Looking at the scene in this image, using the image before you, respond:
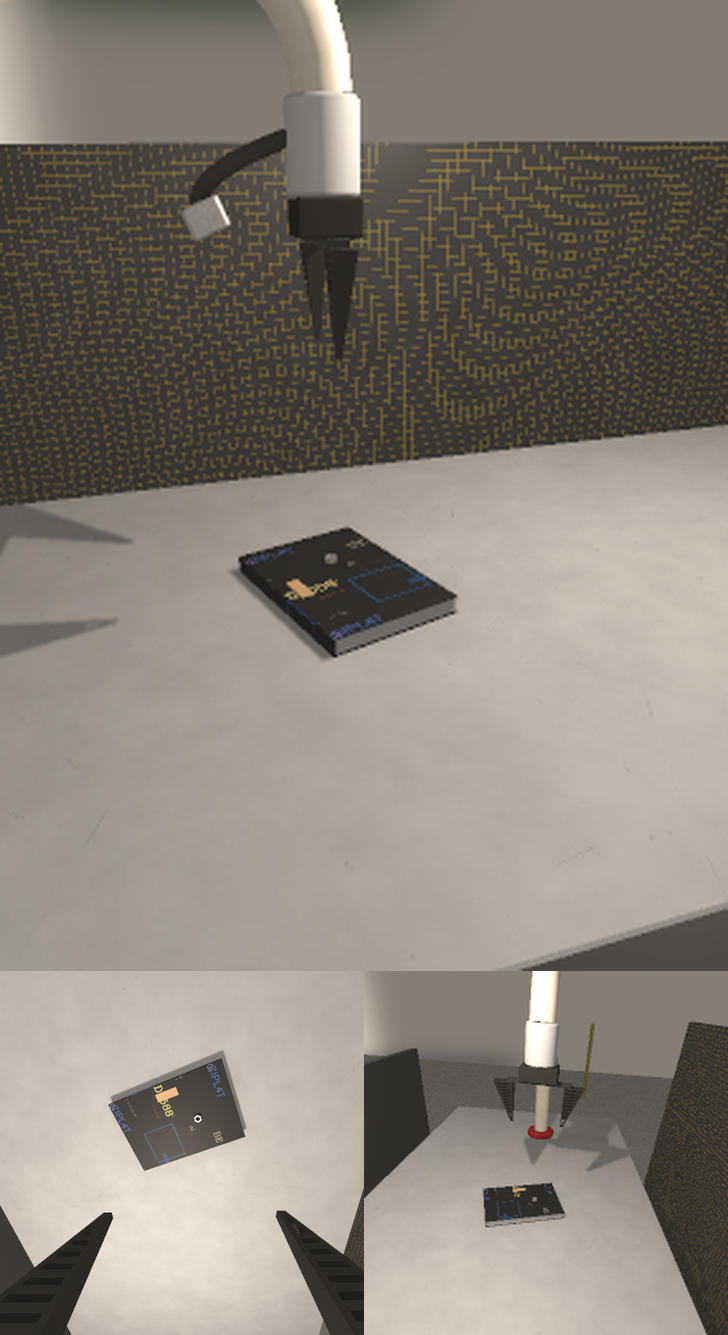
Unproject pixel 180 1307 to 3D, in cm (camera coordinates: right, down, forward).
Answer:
(-0.2, 38.1, 51.4)

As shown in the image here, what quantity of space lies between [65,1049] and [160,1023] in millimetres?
137

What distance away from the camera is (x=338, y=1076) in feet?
0.849

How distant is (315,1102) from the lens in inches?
10.86

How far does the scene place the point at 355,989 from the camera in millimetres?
215

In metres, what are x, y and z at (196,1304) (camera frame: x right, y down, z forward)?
(0.036, 0.368, 0.505)

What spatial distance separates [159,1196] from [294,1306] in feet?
1.464

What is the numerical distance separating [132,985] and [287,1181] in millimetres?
368

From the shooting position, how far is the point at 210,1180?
347 millimetres

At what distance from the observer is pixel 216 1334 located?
0.558m

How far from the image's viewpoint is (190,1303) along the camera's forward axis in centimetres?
50.3

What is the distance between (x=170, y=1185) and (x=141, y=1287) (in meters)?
0.297

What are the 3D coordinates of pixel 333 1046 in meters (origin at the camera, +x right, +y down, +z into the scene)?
(0.202, -0.143, 0.243)

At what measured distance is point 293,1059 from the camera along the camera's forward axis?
0.253m

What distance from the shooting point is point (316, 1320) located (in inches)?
19.97

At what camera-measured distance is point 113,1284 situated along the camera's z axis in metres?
0.489
